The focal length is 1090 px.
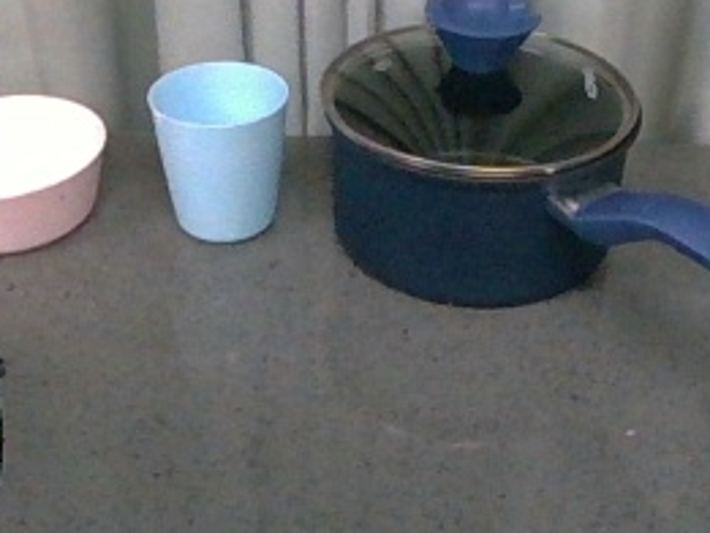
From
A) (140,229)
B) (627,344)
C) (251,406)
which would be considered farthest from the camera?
(140,229)

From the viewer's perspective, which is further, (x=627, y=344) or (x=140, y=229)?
(x=140, y=229)

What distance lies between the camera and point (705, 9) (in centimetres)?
69.3

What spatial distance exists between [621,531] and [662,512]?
2.1cm

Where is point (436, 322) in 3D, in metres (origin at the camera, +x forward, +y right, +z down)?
(0.559, 0.042, 0.028)

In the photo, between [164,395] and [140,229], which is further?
[140,229]

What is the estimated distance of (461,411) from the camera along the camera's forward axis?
50.6cm

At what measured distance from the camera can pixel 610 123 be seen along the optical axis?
55.9cm

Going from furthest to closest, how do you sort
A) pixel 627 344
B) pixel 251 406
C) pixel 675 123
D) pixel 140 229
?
pixel 675 123 > pixel 140 229 > pixel 627 344 > pixel 251 406

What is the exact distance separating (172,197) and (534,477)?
0.263 m

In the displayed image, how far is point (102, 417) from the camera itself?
1.639ft

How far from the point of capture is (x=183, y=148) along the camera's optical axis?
0.578 meters

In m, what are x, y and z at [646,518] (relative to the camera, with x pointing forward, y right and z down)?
(0.456, 0.120, 0.103)

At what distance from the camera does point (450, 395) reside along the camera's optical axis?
1.687 ft

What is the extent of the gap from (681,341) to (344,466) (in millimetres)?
189

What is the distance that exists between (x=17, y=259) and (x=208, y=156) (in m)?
0.124

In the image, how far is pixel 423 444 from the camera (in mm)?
489

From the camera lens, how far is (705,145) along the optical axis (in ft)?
2.398

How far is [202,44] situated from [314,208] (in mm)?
128

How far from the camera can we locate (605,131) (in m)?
0.551

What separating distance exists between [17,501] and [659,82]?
507mm

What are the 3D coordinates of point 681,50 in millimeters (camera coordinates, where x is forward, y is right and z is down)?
(724, 222, -147)

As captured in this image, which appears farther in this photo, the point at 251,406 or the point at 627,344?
the point at 627,344
